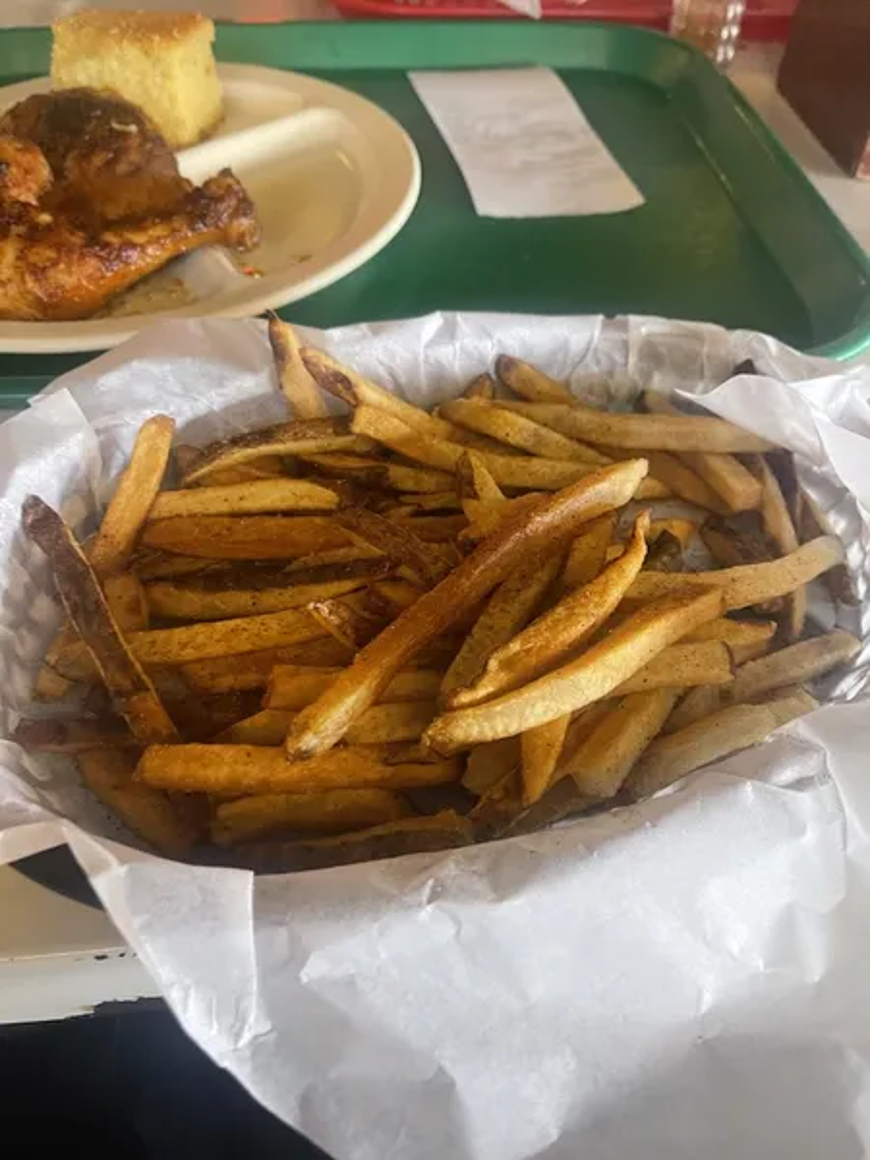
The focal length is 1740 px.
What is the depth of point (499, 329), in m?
0.563
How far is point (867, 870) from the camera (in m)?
0.447
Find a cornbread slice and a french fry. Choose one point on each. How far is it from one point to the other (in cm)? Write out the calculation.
Cornbread slice: pixel (145, 66), depth ≈ 68.3 cm
French fry: pixel (457, 600), depth ≈ 48.3 cm
Offset in the image plane ≈ 23.9 cm
Depth offset = 68.3 - 48.3 = 20.0 cm
Straight-line distance = √(offset in the image plane² + depth offset²) = √(23.9² + 20.0²) = 31.2 cm
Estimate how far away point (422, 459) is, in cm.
53.2
